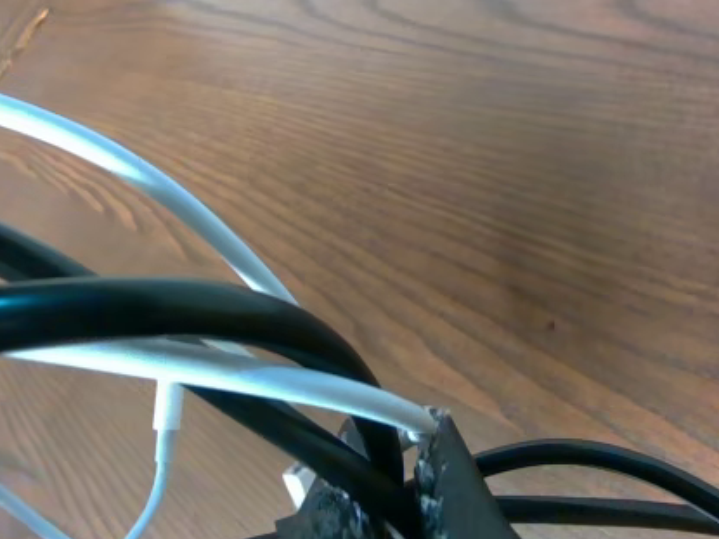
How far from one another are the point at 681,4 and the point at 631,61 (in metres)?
0.041

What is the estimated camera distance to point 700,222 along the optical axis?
238 mm

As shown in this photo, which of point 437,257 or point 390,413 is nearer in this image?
point 390,413

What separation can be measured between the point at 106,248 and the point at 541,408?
37.8cm

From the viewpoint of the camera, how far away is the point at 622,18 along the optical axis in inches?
11.94

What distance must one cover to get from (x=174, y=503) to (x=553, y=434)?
21.7 cm

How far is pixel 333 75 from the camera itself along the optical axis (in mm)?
414

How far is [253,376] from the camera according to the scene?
2.84 inches

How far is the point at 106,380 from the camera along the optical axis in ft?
1.315

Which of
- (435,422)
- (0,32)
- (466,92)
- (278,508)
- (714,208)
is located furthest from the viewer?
(0,32)

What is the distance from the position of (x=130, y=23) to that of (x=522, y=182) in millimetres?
549

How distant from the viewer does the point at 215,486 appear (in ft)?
1.027

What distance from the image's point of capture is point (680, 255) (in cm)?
23.6

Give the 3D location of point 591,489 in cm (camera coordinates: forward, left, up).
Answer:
(21.7, -9.2, -8.7)

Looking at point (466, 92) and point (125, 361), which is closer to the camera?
point (125, 361)

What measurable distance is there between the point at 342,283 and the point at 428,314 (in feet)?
0.202

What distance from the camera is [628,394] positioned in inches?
8.84

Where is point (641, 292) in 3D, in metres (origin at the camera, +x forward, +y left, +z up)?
(0.238, -0.123, -0.010)

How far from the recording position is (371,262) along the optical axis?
12.69 inches

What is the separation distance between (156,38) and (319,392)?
2.022 feet

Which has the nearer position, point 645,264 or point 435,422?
point 435,422

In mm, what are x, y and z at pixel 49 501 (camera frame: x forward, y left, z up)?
(378, 205, -154)

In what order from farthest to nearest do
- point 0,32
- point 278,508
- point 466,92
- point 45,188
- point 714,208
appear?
point 0,32 > point 45,188 > point 466,92 > point 278,508 > point 714,208
